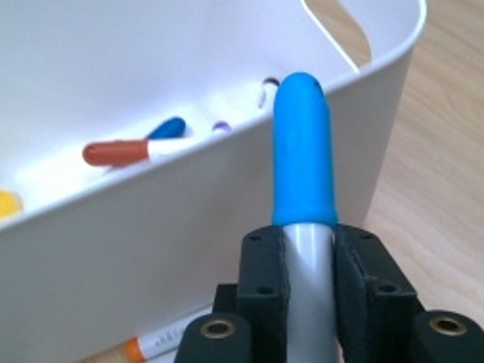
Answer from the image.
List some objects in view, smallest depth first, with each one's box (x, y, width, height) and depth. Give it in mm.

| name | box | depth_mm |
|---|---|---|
| orange marker | [124, 308, 86, 55] | 231 |
| orange marker | [82, 138, 119, 28] | 274 |

